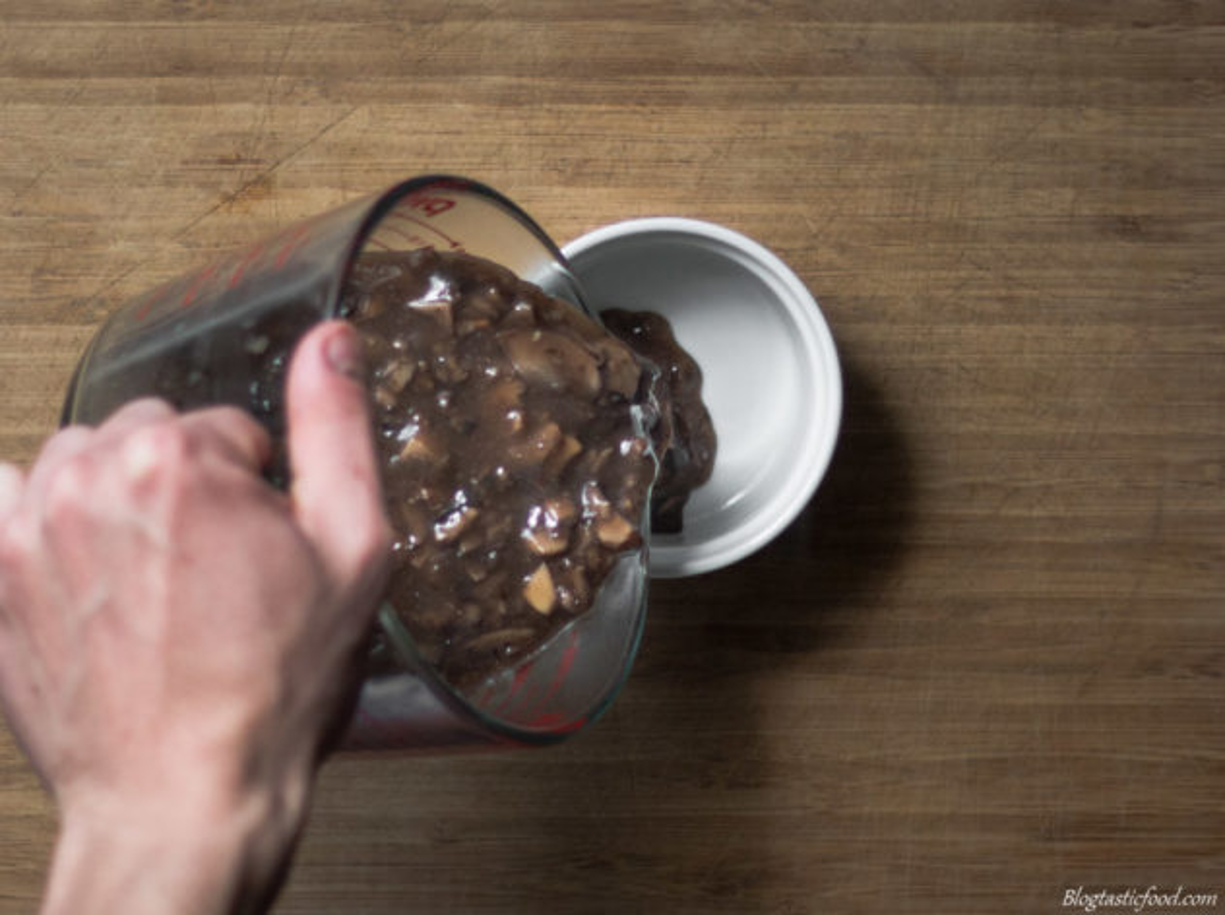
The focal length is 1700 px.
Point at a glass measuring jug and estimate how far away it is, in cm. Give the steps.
Pixel: (251, 361)
Edges: (245, 251), (559, 733)
Apparent size = √((559 − 245)² + (733 − 251)²) = 575 px
True size ≈ 14.5 cm
Distance = focal length × true size ÷ apparent size = 1700 × 14.5 ÷ 575 = 42.9 cm
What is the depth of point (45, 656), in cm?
37.6
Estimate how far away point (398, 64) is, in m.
0.547
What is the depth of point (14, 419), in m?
0.544
